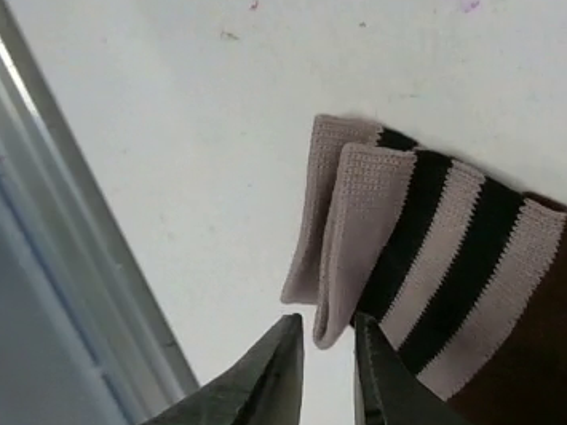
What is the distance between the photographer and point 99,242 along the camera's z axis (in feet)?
0.963

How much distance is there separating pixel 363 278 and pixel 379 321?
0.059 feet

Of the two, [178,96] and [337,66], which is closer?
[337,66]

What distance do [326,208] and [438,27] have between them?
0.058 metres

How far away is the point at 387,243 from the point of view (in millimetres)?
168

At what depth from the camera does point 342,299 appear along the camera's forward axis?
17.7cm

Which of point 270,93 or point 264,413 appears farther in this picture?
point 270,93

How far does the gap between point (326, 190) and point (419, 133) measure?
3.1 cm

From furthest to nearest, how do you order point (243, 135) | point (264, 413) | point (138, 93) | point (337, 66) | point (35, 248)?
point (35, 248) > point (138, 93) > point (243, 135) > point (337, 66) > point (264, 413)

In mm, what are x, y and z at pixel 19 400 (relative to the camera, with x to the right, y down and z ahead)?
(-190, 136, 466)

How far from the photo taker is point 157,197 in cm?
25.2

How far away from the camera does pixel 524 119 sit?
5.58 inches

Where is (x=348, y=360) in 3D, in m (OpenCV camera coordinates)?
(0.023, 0.052, 0.217)

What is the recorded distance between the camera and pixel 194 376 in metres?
0.295

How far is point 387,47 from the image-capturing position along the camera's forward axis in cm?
15.9

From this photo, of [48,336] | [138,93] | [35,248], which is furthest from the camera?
[48,336]

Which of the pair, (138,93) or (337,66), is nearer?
(337,66)

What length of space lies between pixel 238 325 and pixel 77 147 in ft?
0.339

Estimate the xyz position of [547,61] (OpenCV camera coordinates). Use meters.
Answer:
(0.057, -0.033, 0.133)

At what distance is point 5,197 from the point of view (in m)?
0.332

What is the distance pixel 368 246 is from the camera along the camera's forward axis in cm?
16.7

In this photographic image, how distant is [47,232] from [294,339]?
215 millimetres
